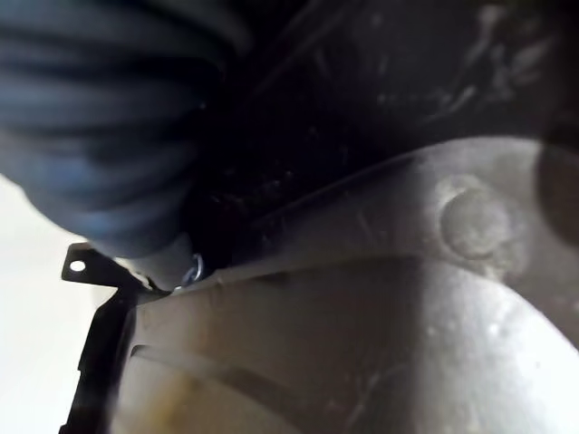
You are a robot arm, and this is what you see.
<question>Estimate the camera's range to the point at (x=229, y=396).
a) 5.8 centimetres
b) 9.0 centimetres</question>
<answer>b) 9.0 centimetres</answer>
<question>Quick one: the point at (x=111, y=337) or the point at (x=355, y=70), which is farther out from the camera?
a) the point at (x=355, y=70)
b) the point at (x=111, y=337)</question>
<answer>b) the point at (x=111, y=337)</answer>
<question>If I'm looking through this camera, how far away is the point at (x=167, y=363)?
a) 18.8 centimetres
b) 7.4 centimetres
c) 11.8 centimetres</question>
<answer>c) 11.8 centimetres</answer>
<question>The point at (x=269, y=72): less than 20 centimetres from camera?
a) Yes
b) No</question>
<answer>a) Yes</answer>
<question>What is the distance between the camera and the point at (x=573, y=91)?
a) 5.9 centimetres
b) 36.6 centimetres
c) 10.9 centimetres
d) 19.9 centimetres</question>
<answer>a) 5.9 centimetres</answer>
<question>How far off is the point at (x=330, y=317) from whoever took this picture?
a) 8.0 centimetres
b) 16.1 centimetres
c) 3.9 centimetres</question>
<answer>a) 8.0 centimetres</answer>
